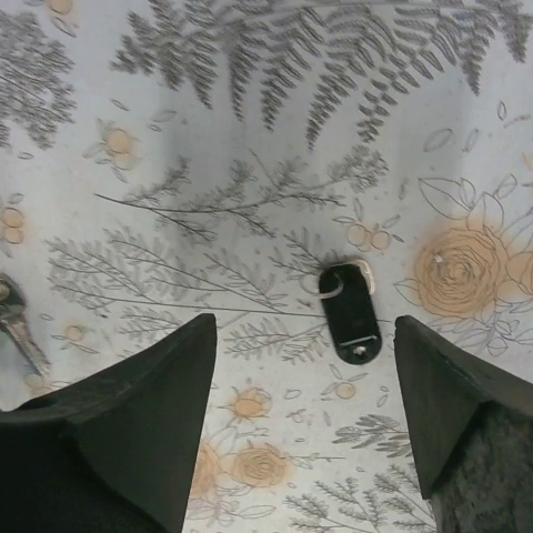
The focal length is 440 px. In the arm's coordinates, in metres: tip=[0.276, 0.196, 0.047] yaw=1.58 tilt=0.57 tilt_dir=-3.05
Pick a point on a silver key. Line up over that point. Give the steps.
Silver key: pixel (3, 311)
Going straight down, the gripper lands at: (311, 283)
Gap right in the image ≈ -0.141 m
Gap up in the image ≈ -0.015 m
Image right, in the arm's axes = (cos(yaw), sin(yaw)) = (cos(1.58), sin(1.58)) = (-0.009, 1.000)
Image up, in the arm's axes = (-sin(yaw), cos(yaw)) = (-1.000, -0.009)
Move = gap right × image right + gap up × image up = -0.141 × (-0.009, 1.000) + (-0.015) × (-1.000, -0.009) = (0.016, -0.141) m
Target = tip + move = (0.276, 0.196) + (0.016, -0.141) = (0.292, 0.055) m
Length of the move = √(0.016² + (-0.141)²) = 0.142 m
Lined up before moving (within 0.02 m)? 0.142 ≥ 0.02, so no
